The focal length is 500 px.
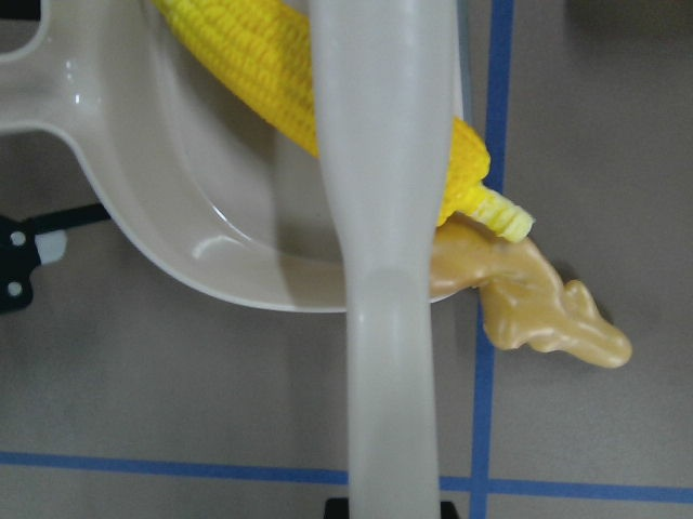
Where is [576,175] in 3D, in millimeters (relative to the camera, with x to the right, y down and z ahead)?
(112, -40, 246)

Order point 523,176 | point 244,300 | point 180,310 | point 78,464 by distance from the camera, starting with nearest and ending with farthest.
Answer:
point 244,300 < point 523,176 < point 180,310 < point 78,464

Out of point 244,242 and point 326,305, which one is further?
point 244,242

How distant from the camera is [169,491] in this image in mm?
330

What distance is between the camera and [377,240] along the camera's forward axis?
13.4cm

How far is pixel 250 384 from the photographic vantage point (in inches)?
11.85

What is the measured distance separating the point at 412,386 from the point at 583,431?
0.208 m

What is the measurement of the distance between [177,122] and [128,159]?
4.2 cm

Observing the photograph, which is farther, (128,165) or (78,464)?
(78,464)

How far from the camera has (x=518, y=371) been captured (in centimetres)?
27.7

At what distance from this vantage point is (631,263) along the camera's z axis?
253 millimetres

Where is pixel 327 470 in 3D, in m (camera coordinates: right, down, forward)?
(-0.013, 0.132, 0.310)

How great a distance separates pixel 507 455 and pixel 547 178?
0.160 meters

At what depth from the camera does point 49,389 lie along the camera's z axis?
32.1 cm

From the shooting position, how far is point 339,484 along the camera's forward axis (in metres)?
0.311

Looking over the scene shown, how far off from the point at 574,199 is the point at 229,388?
8.71 inches

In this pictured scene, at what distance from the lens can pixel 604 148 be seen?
0.791 ft

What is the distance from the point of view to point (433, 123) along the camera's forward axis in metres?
0.130

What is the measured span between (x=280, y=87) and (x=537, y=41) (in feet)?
0.403

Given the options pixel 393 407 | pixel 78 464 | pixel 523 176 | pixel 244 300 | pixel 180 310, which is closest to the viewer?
pixel 393 407

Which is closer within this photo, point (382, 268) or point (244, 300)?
point (382, 268)

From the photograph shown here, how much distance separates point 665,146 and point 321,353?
20.5 centimetres

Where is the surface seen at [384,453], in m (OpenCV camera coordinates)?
(0.009, 0.047, 0.121)
